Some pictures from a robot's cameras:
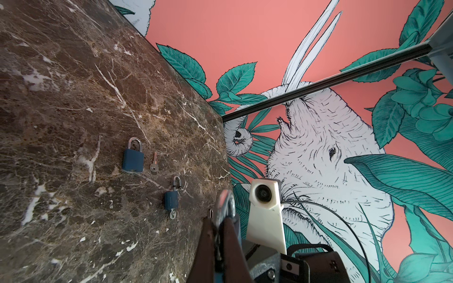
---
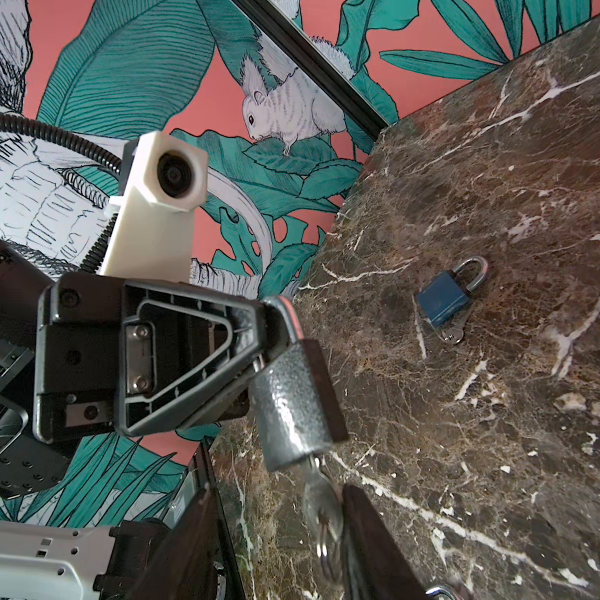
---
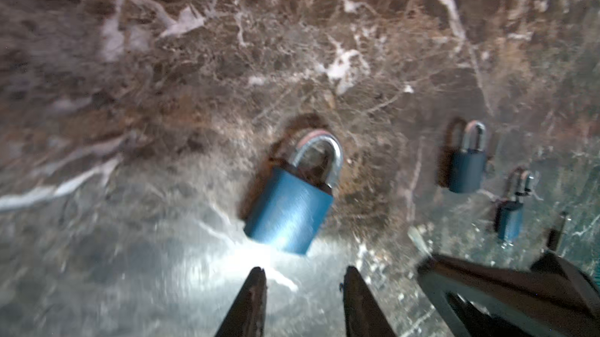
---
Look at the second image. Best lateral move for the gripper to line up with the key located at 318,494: right.
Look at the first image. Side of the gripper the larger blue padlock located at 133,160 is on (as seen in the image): left
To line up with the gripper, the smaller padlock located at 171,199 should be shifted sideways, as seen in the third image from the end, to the right.
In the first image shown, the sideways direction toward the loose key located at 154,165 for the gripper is left.
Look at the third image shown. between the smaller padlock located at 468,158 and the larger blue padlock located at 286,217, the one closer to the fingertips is the larger blue padlock.
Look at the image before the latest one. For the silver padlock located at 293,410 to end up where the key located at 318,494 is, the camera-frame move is 1cm to the right, 2cm down and 0cm back.
